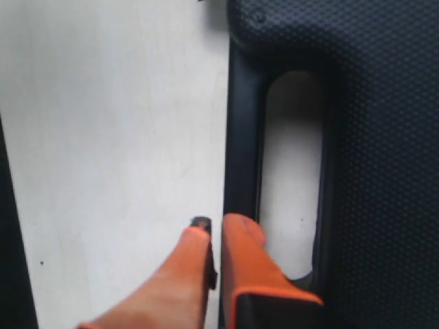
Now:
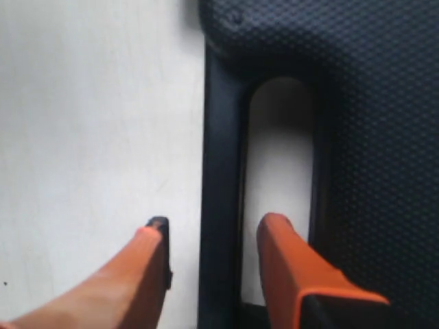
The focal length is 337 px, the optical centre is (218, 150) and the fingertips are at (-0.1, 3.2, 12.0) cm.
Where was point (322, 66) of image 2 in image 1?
[331, 58]
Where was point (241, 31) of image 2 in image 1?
[263, 28]
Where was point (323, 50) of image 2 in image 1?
[333, 44]
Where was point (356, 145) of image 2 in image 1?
[359, 131]
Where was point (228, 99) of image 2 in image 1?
[249, 91]
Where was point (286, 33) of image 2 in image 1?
[302, 30]
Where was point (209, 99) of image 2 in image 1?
[231, 89]
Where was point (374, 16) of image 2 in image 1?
[376, 14]
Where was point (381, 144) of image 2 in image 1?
[380, 130]
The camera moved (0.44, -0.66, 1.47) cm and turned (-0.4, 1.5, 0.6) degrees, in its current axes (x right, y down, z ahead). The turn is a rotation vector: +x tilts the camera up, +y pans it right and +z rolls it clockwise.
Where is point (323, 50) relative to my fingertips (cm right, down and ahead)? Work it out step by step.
In image 1: (333, 44)
Lens distortion: small
Corrected for the turn = (333, 44) rotated by (0.4, -1.5, -0.6) degrees = (322, 41)
Parallax in y = 41 − 50 = -9 px, too small to triangulate
Depth ≈ 10.7 cm
Right of the camera = (x − centre x) × depth ÷ focal length = (323 − 218) × 10.7 ÷ 337 = 3.3 cm
Down from the camera = (y − centre y) × depth ÷ focal length = (50 − 150) × 10.7 ÷ 337 = -3.2 cm
From the fingertips = (right, down, depth) − fingertips = (3.3, -3.2, 10.7) − (-0.1, 3.2, 12.0) = (3.4, -6.4, -1.3) cm
Between the fingers? no
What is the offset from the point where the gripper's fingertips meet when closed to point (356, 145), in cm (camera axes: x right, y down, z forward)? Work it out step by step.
In image 1: (359, 131)
Lens distortion: small
Corrected for the turn = (359, 131) rotated by (0.4, -1.5, -0.6) degrees = (349, 127)
Parallax in y = 127 − 145 = -18 px
Pixels from centre = 127 − 150 = -23 px
Depth = (focal length × move down − pixels from centre × move ahead) ÷ parallax = (337 × (-0.66) − (-23) × 1.47) ÷ (-18) = (-222.42 − (-33.81)) ÷ (-18) = -188.61 ÷ (-18) = 10.5 cm
Right of the camera = (x − centre x) × depth ÷ focal length = (356 − 218) × 10.5 ÷ 337 = 4.3 cm
Down from the camera = (y − centre y) × depth ÷ focal length = (145 − 150) × 10.5 ÷ 337 = -0.2 cm
From the fingertips = (right, down, depth) − fingertips = (4.3, -0.2, 10.5) − (-0.1, 3.2, 12.0) = (4.4, -3.4, -1.5) cm
Between the fingers? no
